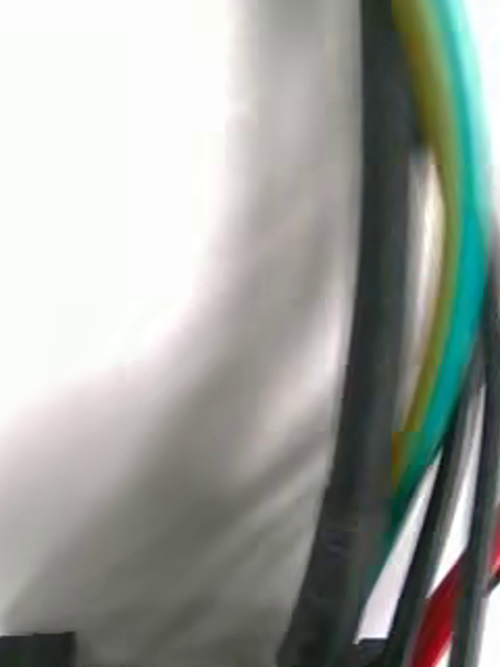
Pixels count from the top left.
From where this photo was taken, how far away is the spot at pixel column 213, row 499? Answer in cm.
8.9 cm.
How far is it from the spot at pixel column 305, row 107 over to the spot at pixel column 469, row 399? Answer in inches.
1.2 in.
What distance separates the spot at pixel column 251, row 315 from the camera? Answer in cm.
8.0 cm.
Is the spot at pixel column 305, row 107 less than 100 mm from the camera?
Yes.
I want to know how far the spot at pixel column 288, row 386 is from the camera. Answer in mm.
85 mm.
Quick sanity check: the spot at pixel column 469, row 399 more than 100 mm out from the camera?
No.
